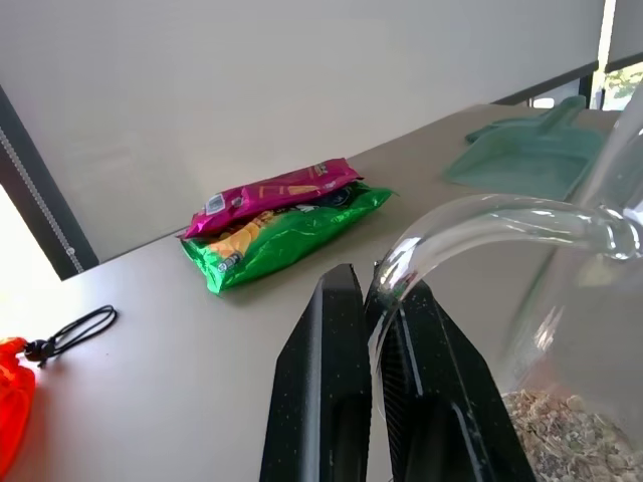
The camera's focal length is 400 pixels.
point (334, 305) distance from lens (centimetres) = 7.1
range delta point (609, 52) minus point (323, 170) (centimetres) = 67.0
which nearer point (278, 189) or point (25, 360) = point (25, 360)
3D dist point (25, 360) to point (278, 189) (centimetres) = 27.9
point (49, 304) / point (614, 27) distance (centimetres) = 152.3
